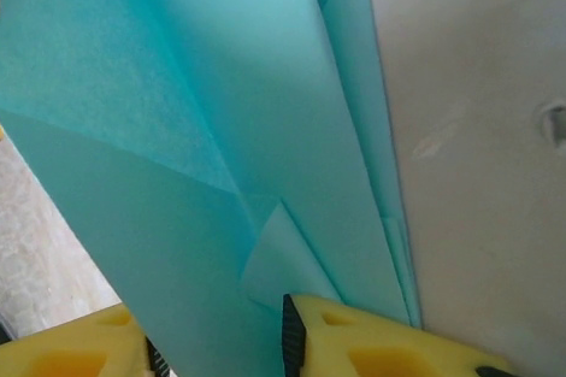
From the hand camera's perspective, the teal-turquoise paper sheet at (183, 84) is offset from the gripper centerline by 0.04 metres up.
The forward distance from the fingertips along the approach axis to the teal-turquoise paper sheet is 0.02 metres.
